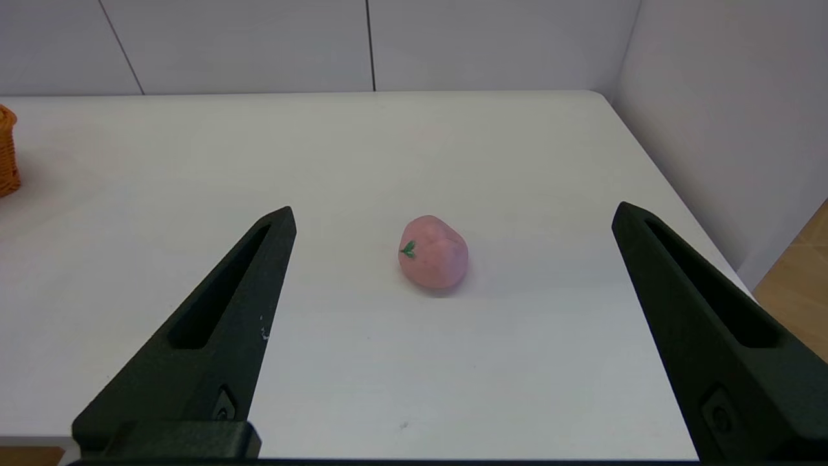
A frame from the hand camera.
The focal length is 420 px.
How wide is the peach, for grasping purposes?
Answer: 5.6cm.
Out of the peach and the basket, which is closer in?
Answer: The peach.
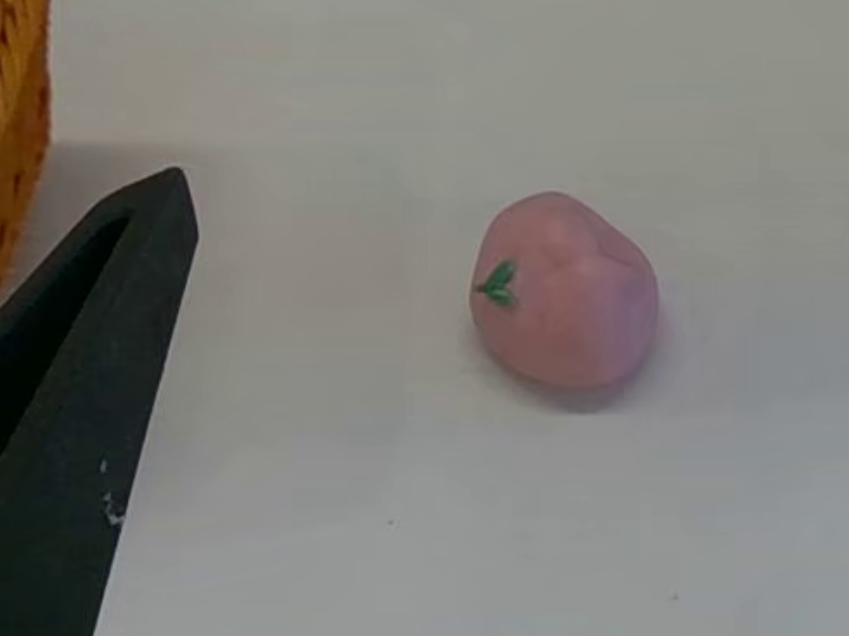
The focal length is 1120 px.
How wide is the toy peach, for grasping purposes?
Answer: 5.6cm.
